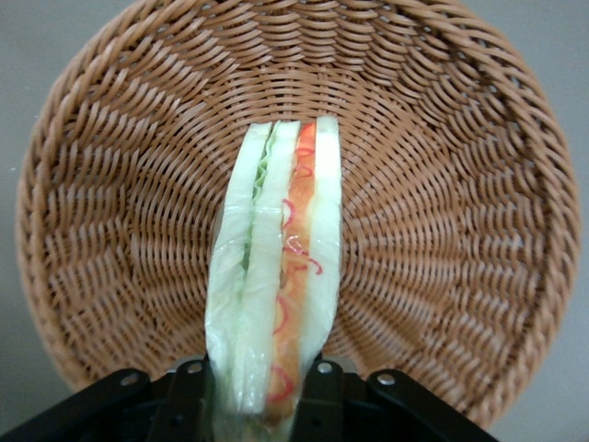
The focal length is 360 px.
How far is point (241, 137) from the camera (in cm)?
21.7
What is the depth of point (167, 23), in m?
0.169
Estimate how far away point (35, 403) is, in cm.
26.6
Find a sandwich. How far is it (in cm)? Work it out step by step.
Location: (277, 277)
Endpoints: (209, 273), (339, 284)
Apparent size = √((339 − 209)² + (284 − 273)²) = 130 px
True size ≈ 5.1 cm
Distance from the camera = focal length × true size ÷ apparent size = 360 × 5.1 ÷ 130 = 14.1 cm
